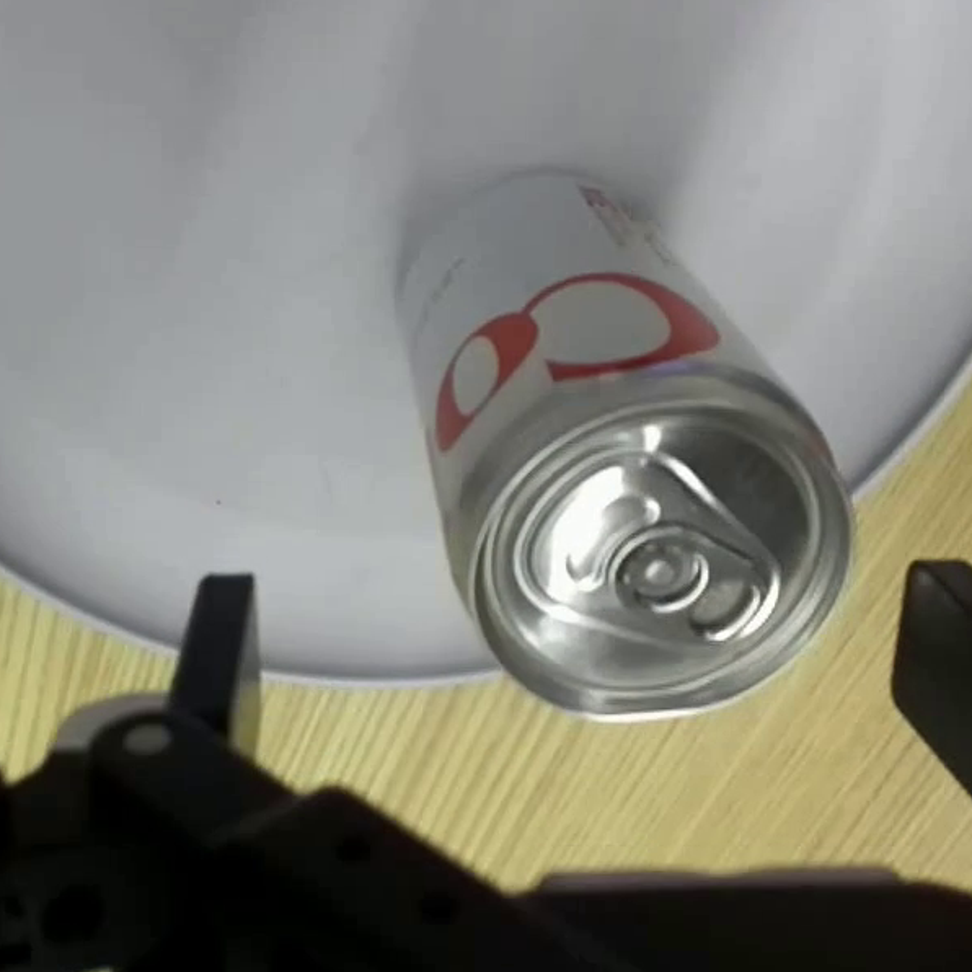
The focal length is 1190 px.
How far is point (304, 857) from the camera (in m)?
0.09
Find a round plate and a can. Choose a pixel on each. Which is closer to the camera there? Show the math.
Round plate: at (87, 132), depth ≈ 23.8 cm
Can: at (645, 504), depth ≈ 16.1 cm
Comparison: 16.1 < 23.8
Answer: can
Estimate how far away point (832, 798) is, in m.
0.34
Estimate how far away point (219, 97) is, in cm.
23.5
